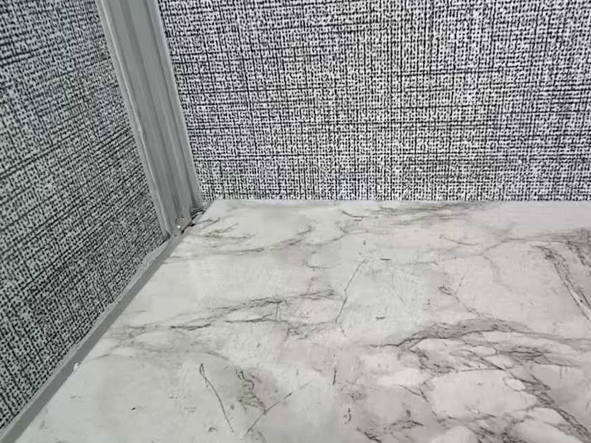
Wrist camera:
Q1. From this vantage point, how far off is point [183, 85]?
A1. From where the picture was taken, point [183, 85] is about 53.4 centimetres away.

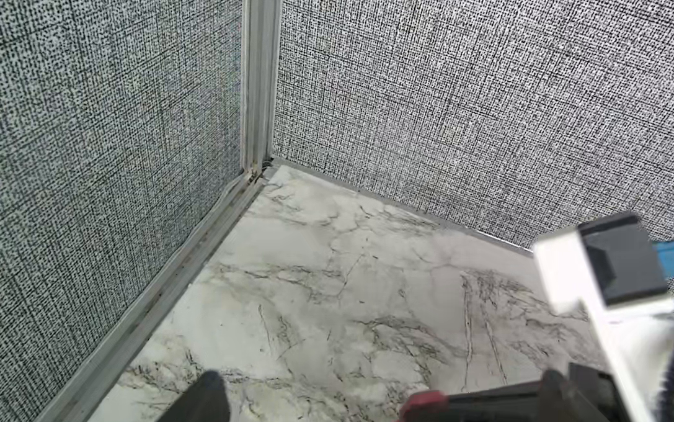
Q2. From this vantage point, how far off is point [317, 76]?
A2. From where the picture was taken, point [317, 76] is about 64.1 centimetres away.

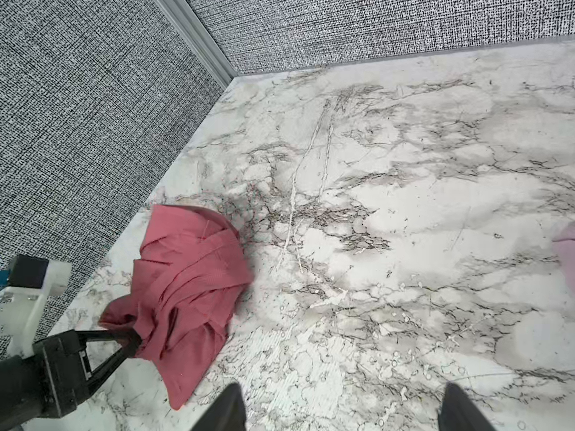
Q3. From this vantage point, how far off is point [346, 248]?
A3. From where the picture was taken, point [346, 248] is about 40.1 centimetres away.

